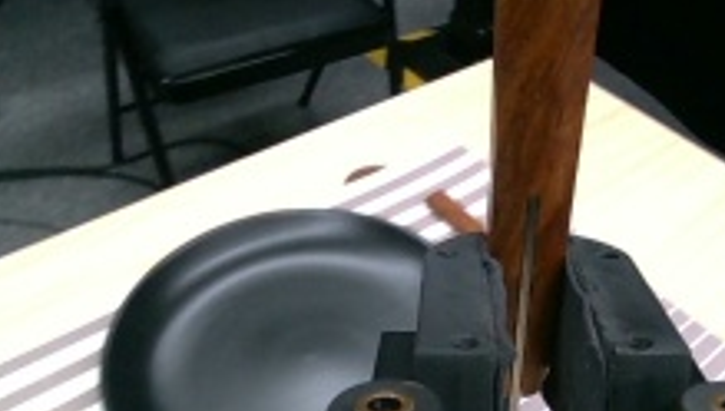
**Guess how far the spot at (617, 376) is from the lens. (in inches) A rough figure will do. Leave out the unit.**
3

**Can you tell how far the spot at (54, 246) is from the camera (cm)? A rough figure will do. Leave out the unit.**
48

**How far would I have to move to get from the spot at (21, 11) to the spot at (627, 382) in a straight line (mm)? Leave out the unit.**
2173

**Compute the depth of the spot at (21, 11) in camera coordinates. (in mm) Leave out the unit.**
1994

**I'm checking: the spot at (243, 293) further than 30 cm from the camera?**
Yes

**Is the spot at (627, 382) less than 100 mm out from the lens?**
Yes

